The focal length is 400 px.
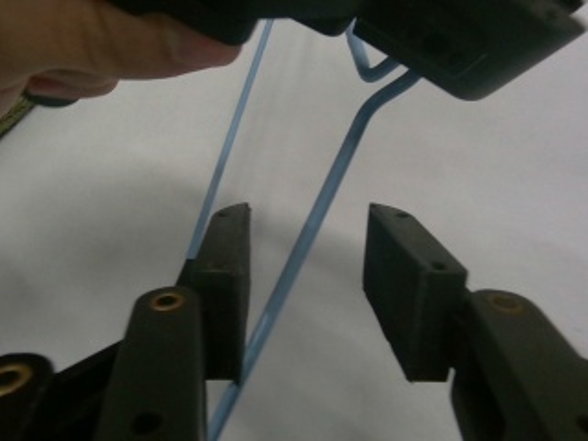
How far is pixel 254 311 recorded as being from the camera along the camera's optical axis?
0.189 metres

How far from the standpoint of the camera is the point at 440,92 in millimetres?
222

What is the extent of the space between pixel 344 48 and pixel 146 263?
0.586 ft

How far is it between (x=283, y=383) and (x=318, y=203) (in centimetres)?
8.9

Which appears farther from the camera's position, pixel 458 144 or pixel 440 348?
pixel 458 144

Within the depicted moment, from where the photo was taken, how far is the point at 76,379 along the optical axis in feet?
0.201

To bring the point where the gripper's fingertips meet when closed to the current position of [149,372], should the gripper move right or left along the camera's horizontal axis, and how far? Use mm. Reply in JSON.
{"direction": "left", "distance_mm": 22}

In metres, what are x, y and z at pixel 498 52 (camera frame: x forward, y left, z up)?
(0.079, -0.040, 0.033)

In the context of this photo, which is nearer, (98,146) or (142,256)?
(142,256)

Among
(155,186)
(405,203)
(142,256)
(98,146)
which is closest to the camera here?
(405,203)

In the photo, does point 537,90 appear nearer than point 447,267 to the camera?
No

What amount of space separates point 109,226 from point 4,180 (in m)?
0.110

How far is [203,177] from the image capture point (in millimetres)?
234

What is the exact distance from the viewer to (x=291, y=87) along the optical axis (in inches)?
9.86

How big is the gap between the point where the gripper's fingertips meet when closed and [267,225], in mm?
98

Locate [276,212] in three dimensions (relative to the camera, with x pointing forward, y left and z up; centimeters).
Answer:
(21.2, 0.9, 0.4)

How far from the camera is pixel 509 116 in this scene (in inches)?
8.10

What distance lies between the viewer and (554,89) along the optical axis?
207 mm

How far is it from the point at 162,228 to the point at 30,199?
0.110 meters

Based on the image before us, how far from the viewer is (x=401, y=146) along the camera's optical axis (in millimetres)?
212

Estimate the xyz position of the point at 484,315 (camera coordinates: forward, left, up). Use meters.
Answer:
(0.070, -0.032, -0.016)

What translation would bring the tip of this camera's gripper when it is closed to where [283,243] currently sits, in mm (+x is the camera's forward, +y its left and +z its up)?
(90, 8, -5)

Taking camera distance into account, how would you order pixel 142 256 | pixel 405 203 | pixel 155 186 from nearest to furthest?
pixel 405 203 → pixel 142 256 → pixel 155 186

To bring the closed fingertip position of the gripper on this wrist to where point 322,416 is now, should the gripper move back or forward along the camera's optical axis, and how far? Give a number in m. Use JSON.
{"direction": "forward", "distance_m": 0.050}

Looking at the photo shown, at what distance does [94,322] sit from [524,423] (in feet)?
0.677

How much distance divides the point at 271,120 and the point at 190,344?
0.651 feet

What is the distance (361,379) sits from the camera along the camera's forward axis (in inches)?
6.54
